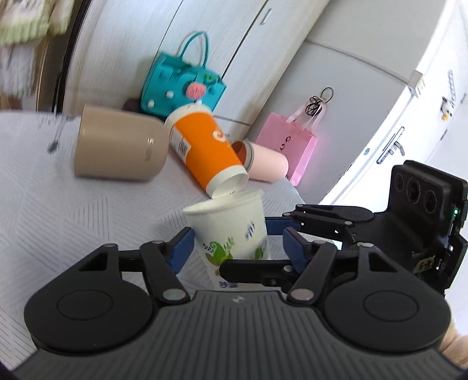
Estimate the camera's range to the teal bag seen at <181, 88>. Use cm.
72.8 centimeters

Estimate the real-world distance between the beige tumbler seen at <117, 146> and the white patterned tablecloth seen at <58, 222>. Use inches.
3.8 inches

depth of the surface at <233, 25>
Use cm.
81.2 centimeters

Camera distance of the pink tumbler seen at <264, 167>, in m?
0.376 meters

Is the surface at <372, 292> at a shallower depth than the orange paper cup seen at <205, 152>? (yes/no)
yes

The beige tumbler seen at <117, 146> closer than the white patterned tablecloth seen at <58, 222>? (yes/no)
no

